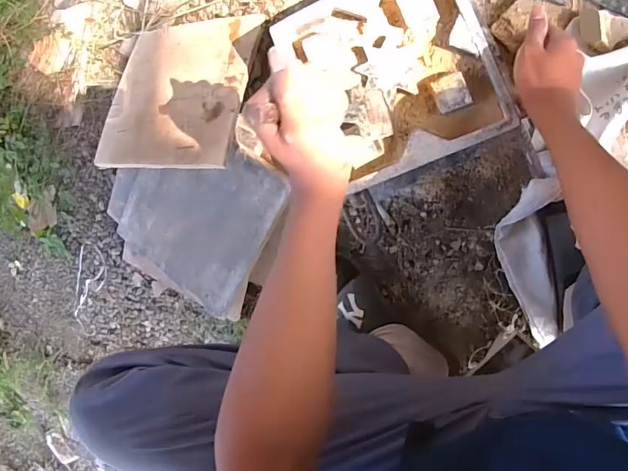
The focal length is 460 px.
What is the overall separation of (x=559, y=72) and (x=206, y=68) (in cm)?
48.6

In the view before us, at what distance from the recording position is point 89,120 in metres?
0.81

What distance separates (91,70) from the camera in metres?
0.77

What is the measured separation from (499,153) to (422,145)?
0.536ft

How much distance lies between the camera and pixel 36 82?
0.81m

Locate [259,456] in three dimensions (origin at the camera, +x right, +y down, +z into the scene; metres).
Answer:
(-0.049, 0.168, 0.322)

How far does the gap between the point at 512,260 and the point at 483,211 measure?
0.265ft

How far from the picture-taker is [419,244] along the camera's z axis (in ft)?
2.17

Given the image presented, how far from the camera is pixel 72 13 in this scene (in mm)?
761

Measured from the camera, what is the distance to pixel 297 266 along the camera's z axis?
14.03 inches

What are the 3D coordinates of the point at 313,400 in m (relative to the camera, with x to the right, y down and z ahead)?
(-0.005, 0.130, 0.347)

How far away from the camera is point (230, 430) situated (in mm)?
339

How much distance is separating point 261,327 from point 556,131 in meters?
0.31

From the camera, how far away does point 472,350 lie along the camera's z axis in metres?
0.65

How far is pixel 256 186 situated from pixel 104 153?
0.25 metres

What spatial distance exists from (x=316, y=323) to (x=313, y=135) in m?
0.14

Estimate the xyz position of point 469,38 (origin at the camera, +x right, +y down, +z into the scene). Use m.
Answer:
(0.162, -0.217, 0.447)

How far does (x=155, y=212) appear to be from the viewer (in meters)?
0.70
